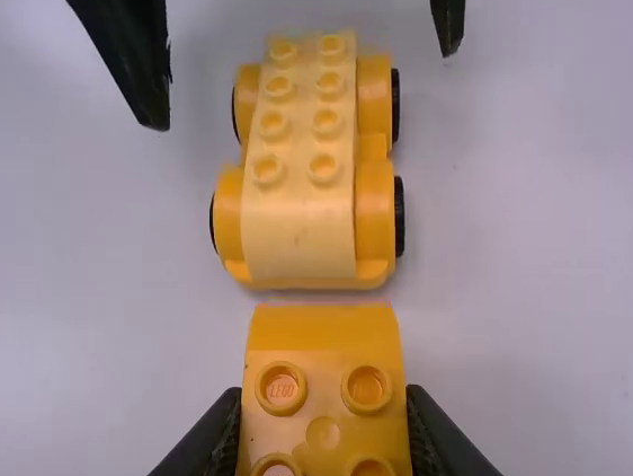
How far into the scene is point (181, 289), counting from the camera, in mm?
about 160 mm
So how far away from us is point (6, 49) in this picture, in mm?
about 240 mm
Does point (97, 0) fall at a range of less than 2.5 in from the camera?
no
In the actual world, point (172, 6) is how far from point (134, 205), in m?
about 0.123 m
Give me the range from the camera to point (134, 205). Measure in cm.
about 18.0 cm
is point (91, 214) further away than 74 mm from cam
yes
